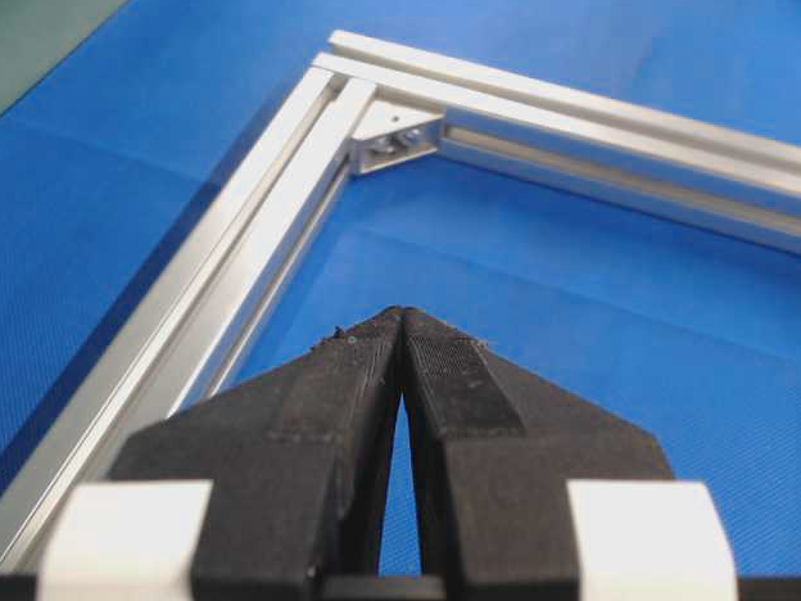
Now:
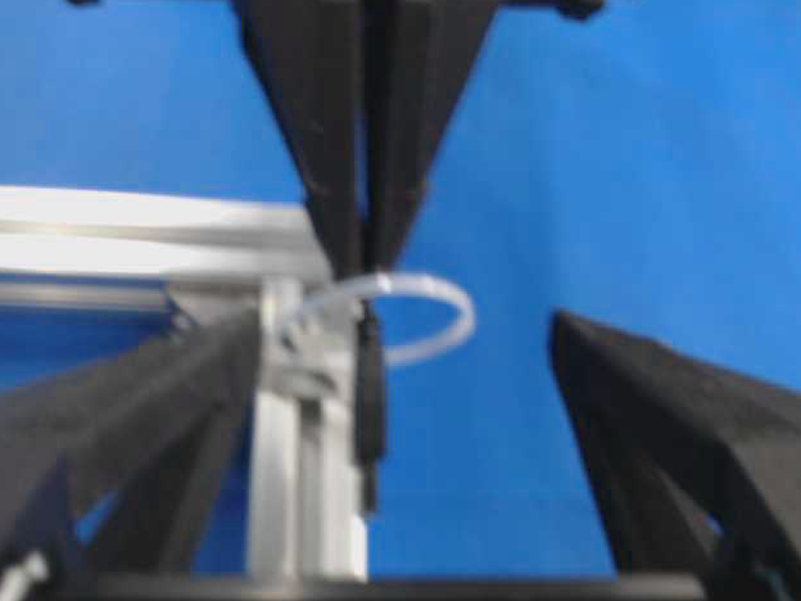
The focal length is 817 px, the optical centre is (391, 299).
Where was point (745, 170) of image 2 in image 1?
out of view
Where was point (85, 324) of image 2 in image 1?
[771, 250]
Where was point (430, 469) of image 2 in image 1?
out of view
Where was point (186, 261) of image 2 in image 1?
out of view
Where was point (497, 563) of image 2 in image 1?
out of view
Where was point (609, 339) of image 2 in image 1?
on the gripper
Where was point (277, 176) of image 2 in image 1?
out of view
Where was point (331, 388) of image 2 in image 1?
out of view
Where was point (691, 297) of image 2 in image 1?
out of view
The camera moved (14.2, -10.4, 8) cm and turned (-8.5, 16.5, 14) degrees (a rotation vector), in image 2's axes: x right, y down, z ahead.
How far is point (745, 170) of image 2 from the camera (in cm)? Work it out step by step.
Match in image 1: out of view, so can't triangulate
Estimated depth ~ 35.6 cm
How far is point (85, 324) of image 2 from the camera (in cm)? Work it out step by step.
Match in image 1: (771, 250)
Lens distortion: small
Without the rotation = (771, 250) rotated by (8.5, -16.5, -14) degrees = (485, 77)
Disparity in x = 485 - 85 = 400 px
Pixels from centre = 485 - 391 = 94 px
Depth = (focal length * move right - pixels from centre * move ahead) / disparity = (817 * 14.2 - 94 * 8) / 400 = (11601.4 - 752) / 400 = 10849.4 / 400 = 27.1 cm
